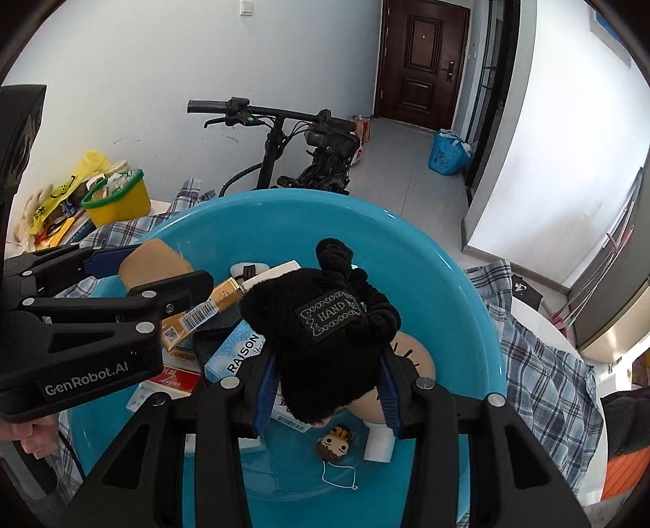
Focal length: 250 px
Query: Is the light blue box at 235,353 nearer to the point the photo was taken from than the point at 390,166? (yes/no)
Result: Yes
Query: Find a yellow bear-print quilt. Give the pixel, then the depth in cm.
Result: Not found
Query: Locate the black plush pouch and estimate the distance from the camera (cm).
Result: 320,332, 9.3 cm
